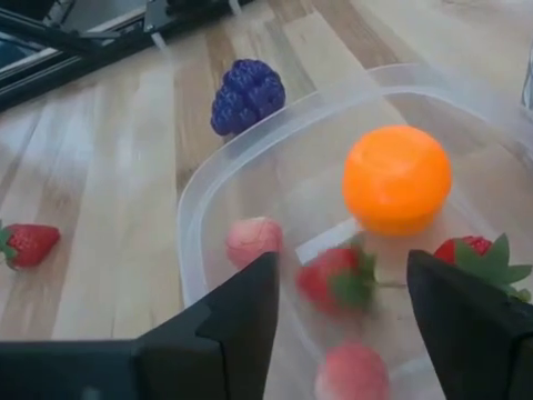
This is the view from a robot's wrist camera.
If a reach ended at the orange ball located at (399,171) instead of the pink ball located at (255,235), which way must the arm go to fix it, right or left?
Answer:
left
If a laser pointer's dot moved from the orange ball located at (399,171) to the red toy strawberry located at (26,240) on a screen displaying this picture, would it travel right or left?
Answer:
left
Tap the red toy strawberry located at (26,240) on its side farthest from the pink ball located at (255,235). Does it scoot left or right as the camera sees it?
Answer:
right
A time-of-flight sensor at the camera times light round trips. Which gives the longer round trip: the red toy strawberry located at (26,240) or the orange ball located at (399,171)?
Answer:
the red toy strawberry
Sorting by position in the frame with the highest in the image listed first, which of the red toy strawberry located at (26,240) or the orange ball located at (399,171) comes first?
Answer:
the orange ball
